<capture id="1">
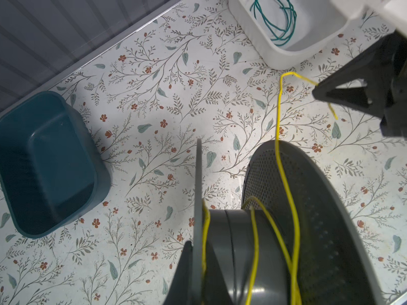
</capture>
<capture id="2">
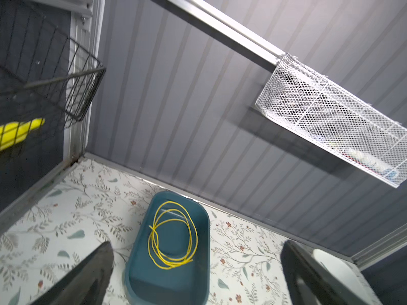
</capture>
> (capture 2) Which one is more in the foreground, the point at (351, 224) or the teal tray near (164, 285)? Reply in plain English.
Measured from the camera, the closer of the point at (351, 224) and the teal tray near (164, 285) is the teal tray near (164, 285).
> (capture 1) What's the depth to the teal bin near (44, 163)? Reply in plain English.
The estimated depth of the teal bin near (44, 163) from the camera is 14.4 inches.
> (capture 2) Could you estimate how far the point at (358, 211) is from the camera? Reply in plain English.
The point at (358, 211) is at a depth of 25.8 inches.
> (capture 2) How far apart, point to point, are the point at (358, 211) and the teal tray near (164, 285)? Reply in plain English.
The vector from the point at (358, 211) to the teal tray near (164, 285) has a length of 28.3 inches.
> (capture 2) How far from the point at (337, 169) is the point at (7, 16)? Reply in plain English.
Straight-line distance, the point at (7, 16) to the point at (337, 169): 32.2 inches.
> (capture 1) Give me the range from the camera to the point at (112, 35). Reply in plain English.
The point at (112, 35) sits 17.6 inches from the camera.
